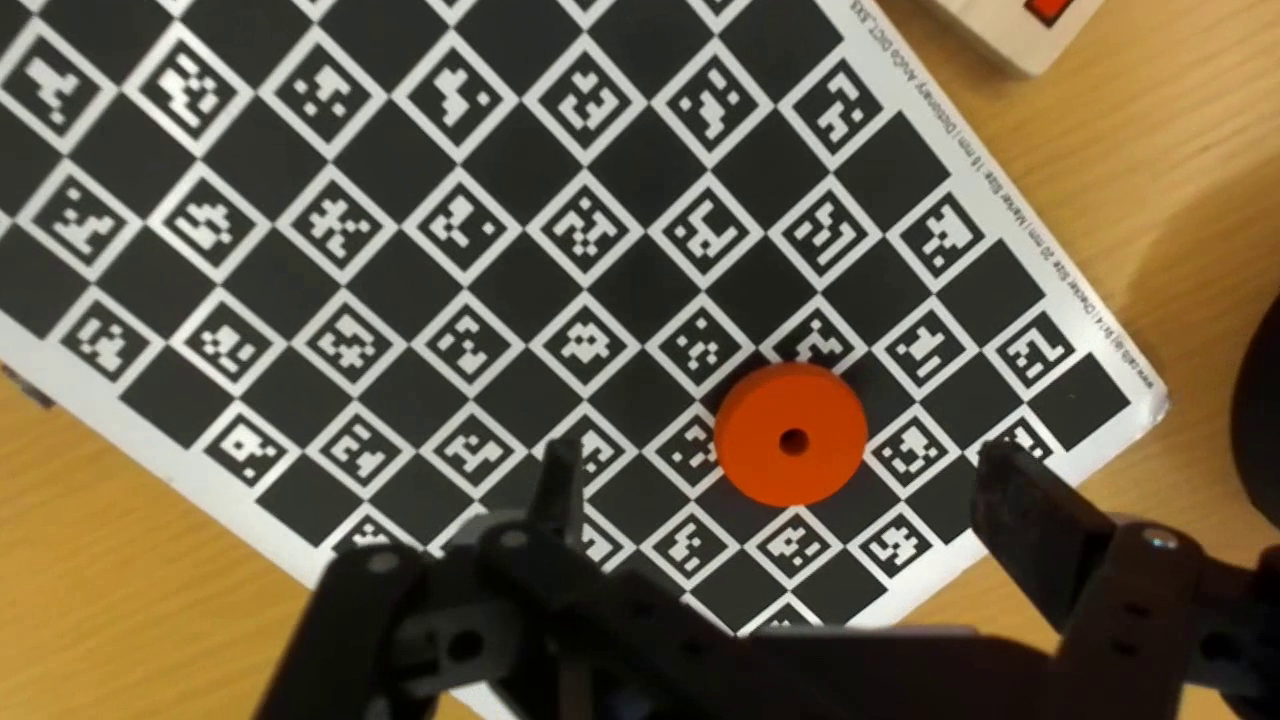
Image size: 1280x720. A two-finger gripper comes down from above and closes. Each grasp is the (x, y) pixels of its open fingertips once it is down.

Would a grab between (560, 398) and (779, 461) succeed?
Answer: No

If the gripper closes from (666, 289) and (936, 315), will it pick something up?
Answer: No

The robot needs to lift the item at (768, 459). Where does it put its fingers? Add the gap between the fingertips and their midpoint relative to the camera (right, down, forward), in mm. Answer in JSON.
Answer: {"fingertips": [[682, 478], [891, 368]], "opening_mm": 59, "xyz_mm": [36, 15, 185]}

